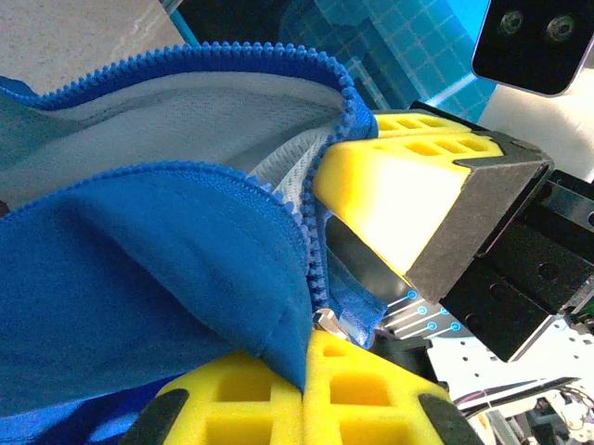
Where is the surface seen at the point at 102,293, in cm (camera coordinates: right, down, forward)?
(-4.2, 1.6, 7.8)

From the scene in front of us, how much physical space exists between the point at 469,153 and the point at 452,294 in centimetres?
6.1

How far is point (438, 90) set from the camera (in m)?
0.621

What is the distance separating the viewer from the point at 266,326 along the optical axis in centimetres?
6.8

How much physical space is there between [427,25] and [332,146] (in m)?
0.631

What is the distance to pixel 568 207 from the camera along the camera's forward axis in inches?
4.98

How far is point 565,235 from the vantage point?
126 millimetres

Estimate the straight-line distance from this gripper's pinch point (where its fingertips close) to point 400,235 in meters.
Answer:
0.043

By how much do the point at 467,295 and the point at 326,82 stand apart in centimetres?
9.5

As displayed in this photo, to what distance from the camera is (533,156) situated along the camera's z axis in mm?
114

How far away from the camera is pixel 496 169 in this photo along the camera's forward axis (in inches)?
3.96

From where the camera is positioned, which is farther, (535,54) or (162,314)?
(535,54)

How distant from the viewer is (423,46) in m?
0.614

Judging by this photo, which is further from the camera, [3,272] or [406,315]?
[406,315]

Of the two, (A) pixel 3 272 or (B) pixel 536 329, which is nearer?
(A) pixel 3 272

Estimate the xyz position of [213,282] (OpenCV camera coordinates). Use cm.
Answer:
(-1.6, 1.2, 7.1)

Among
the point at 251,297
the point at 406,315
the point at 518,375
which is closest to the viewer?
the point at 251,297

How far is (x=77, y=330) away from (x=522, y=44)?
6.61 inches

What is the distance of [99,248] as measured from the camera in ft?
0.253

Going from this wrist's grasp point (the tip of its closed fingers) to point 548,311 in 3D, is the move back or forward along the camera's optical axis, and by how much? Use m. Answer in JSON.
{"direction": "forward", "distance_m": 0.027}

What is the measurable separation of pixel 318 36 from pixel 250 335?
0.711 metres

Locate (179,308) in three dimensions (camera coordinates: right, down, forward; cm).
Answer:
(-2.5, 1.8, 7.7)

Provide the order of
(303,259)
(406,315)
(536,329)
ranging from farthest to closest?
(406,315), (536,329), (303,259)

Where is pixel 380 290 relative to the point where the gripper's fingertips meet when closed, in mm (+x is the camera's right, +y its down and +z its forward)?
(170, 106, 644)

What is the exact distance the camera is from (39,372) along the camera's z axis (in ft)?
0.266

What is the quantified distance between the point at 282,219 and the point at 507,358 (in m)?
0.099

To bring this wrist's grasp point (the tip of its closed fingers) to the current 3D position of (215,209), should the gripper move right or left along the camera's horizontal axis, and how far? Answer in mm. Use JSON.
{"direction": "left", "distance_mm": 20}
